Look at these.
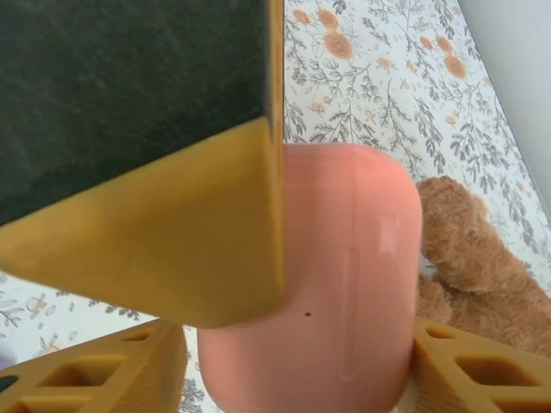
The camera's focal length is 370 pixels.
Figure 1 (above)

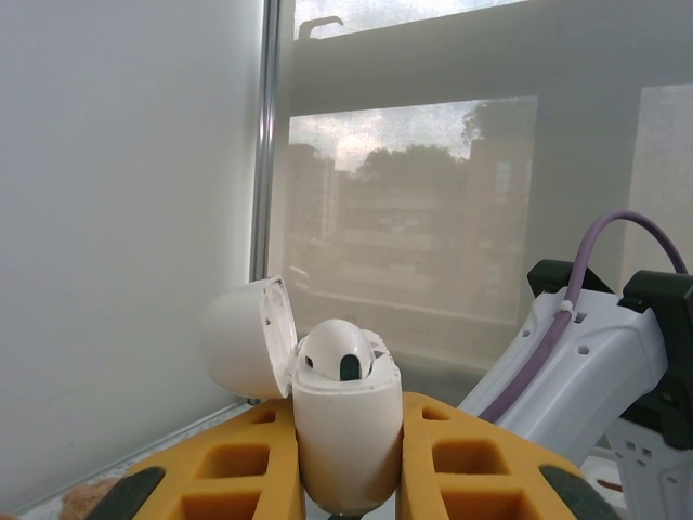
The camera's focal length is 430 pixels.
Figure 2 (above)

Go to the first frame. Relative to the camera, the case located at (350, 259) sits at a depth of 6.6cm.
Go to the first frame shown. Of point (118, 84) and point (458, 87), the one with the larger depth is point (458, 87).
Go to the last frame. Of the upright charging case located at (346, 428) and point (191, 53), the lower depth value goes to the upright charging case located at (346, 428).
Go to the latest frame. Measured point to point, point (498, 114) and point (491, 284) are 32.2cm apart.
